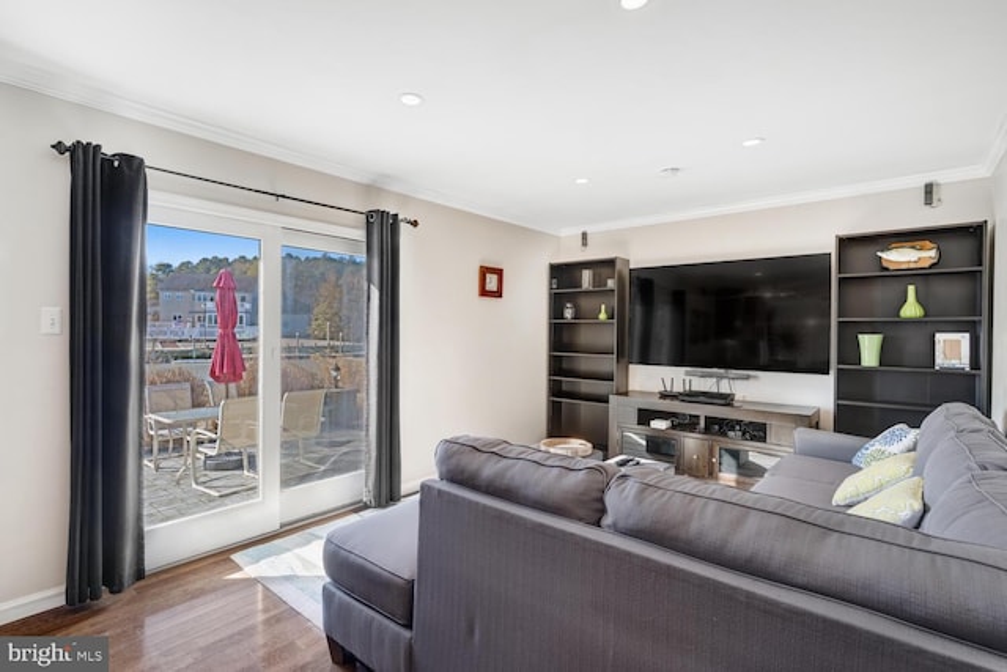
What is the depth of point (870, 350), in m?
3.627
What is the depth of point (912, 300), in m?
3.486
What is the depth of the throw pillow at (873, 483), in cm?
202.0
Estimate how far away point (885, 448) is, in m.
2.605
